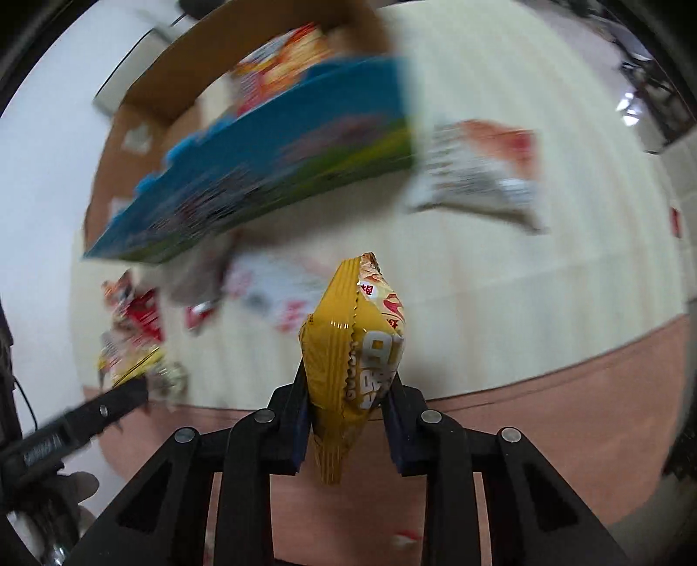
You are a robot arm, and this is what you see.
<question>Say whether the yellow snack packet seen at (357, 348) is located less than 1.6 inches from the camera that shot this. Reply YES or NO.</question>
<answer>NO</answer>
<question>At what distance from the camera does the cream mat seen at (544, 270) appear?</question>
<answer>approximately 6.0 inches</answer>
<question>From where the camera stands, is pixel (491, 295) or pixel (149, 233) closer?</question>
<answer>pixel (491, 295)</answer>
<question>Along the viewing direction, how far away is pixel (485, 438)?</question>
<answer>approximately 2.6 inches</answer>
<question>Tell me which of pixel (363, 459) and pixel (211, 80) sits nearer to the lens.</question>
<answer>pixel (363, 459)</answer>
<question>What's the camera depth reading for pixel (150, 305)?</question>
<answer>approximately 11.3 inches</answer>
